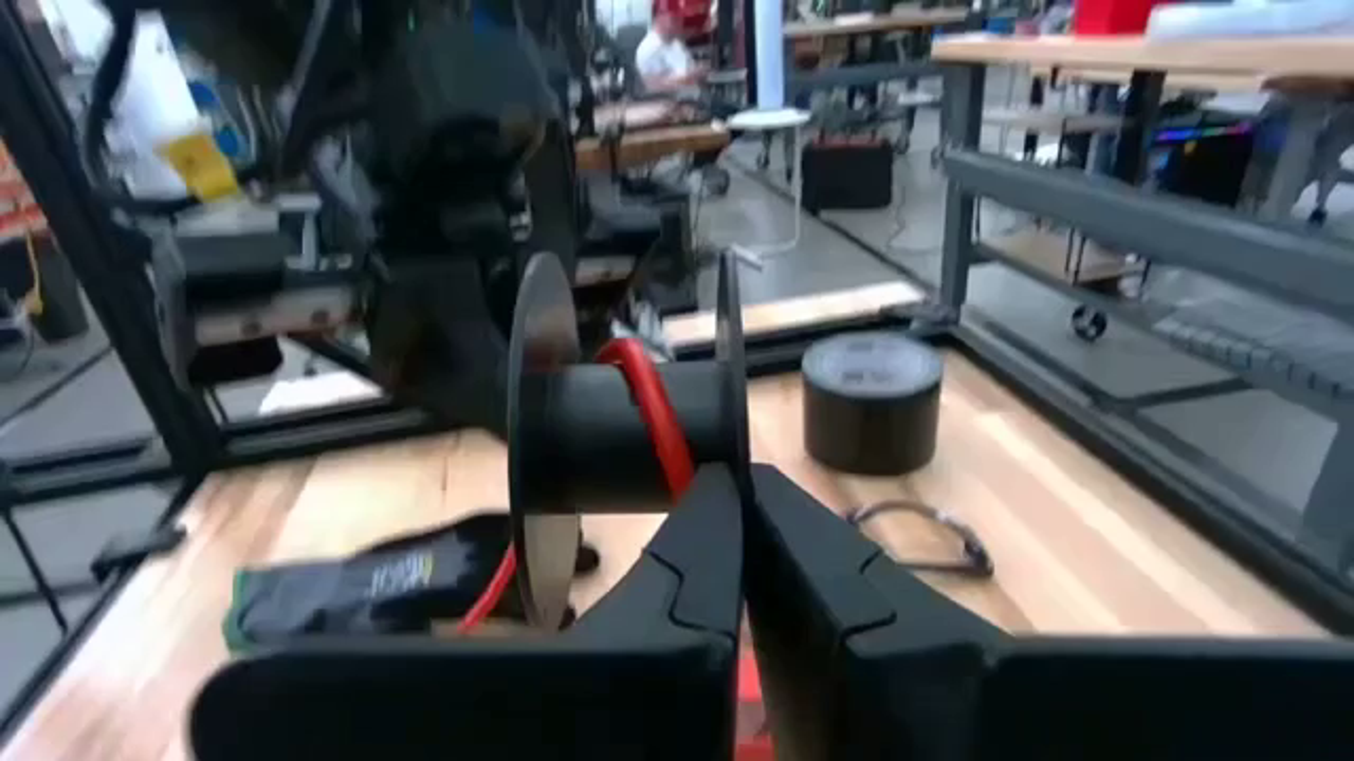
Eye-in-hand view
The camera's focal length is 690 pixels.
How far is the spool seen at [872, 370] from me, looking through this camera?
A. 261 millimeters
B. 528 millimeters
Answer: B
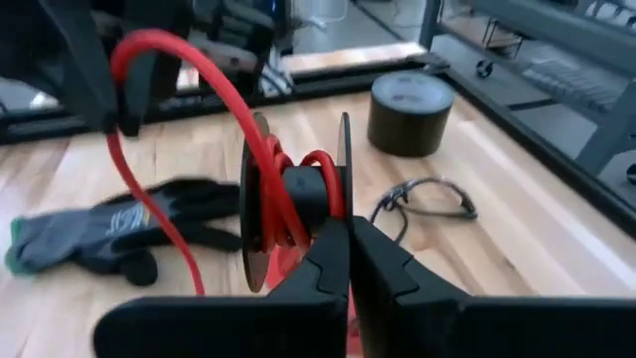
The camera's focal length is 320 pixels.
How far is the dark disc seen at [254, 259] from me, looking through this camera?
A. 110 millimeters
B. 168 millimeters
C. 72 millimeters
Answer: A
